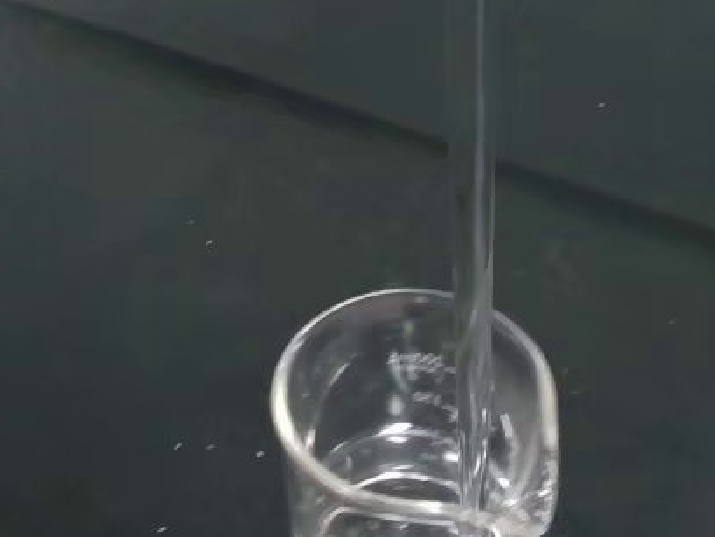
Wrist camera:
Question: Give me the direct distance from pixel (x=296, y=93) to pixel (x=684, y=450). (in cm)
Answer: 24.4

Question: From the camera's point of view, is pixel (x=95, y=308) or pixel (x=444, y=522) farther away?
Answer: pixel (x=95, y=308)

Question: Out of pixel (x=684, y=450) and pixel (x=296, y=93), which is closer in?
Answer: pixel (x=684, y=450)

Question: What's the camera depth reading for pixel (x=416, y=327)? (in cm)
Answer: 28.7

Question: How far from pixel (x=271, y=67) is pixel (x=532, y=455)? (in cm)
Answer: 31.1

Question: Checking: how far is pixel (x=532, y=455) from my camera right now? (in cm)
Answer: 25.5

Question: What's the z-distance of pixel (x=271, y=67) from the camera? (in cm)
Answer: 51.9

